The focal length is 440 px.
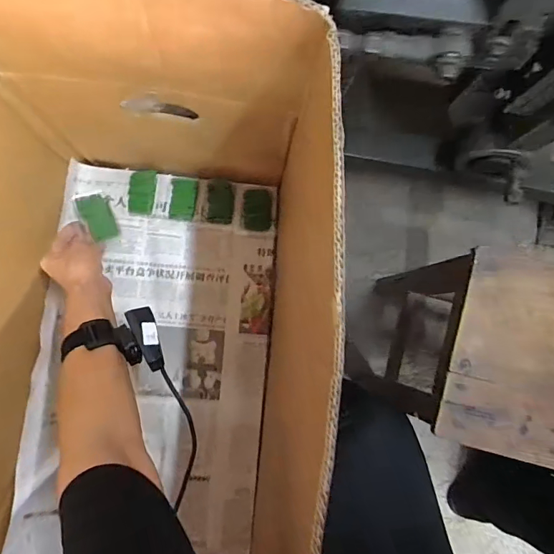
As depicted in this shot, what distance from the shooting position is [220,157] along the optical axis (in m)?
0.621

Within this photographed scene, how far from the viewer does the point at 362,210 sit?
1.097 meters

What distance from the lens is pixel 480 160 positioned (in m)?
0.810

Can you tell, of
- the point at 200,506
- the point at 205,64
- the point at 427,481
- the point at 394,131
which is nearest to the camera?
the point at 205,64

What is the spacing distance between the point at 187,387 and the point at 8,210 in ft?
1.090

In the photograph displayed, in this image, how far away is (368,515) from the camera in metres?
0.486

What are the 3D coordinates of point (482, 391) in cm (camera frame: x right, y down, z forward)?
(26.1, 14.6, 56.2)

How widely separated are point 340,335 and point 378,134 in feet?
2.996

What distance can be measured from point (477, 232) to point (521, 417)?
28.01 inches

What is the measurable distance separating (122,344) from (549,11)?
22.57 inches

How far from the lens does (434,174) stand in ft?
3.128

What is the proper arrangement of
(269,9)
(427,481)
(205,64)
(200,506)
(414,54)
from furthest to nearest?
1. (200,506)
2. (427,481)
3. (414,54)
4. (205,64)
5. (269,9)

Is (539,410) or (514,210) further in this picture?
(514,210)

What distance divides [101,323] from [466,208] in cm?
98.4

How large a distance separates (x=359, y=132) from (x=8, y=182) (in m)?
0.847

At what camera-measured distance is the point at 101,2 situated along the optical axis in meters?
0.325

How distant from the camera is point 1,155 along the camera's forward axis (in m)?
0.486

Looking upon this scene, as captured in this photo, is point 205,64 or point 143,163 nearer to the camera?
point 205,64

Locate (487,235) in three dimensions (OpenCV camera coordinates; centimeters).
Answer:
(55.9, -10.9, 117.0)

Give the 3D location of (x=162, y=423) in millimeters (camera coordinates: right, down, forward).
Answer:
(-167, 213, 641)

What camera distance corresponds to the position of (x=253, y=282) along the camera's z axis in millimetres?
661

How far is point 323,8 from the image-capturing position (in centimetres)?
29.8

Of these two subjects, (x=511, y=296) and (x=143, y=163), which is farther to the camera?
(x=143, y=163)
